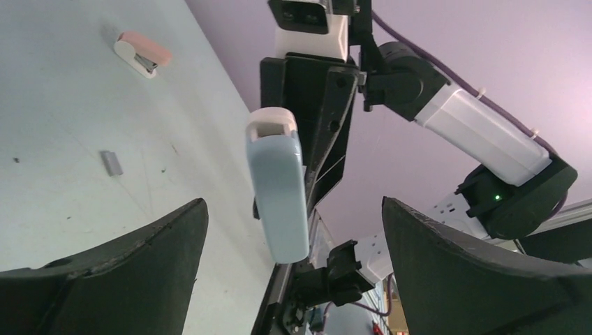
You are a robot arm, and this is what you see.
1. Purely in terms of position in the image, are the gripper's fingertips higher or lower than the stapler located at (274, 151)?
lower
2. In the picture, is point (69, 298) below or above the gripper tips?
below
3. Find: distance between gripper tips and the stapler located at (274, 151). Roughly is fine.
3 cm
